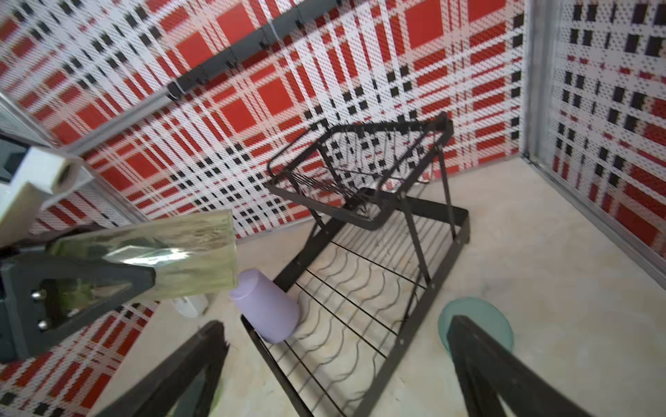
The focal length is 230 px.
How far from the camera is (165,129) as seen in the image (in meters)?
0.635

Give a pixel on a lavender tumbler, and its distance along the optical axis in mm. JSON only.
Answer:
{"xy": [266, 310], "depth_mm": 410}

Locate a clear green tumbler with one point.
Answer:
[180, 252]

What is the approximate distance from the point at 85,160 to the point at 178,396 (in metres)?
0.956

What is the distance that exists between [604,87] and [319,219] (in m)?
0.549

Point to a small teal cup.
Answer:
[479, 314]

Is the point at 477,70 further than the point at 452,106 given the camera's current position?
No

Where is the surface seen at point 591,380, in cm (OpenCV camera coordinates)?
(29.9, 19.4, 27.3)

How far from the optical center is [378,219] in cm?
25.6

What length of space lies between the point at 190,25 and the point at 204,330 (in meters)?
0.616

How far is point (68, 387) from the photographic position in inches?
22.78

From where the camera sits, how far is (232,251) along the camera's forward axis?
0.228 metres

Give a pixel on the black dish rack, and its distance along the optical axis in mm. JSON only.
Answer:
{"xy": [461, 231], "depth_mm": 417}

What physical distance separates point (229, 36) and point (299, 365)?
63.5 centimetres

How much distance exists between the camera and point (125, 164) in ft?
2.309

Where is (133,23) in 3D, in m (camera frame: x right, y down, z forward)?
(-0.431, -0.355, 0.490)

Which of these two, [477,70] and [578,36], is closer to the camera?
[578,36]

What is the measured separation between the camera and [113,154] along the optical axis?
0.685m

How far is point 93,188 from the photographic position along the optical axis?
2.355ft

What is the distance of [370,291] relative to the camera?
0.472 metres

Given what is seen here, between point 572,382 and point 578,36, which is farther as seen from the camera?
point 578,36
